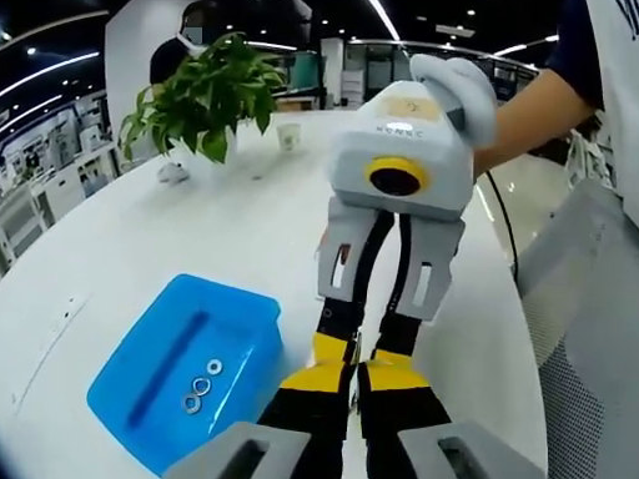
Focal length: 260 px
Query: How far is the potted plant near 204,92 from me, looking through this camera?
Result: 40.0 centimetres
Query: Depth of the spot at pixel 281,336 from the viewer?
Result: 23.9 centimetres
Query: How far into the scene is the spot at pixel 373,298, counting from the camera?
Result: 27.0 centimetres
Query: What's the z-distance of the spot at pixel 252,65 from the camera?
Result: 46.5 centimetres
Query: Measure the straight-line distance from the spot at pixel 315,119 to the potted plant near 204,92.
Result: 96.8 centimetres
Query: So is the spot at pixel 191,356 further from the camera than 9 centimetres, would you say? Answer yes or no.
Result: yes
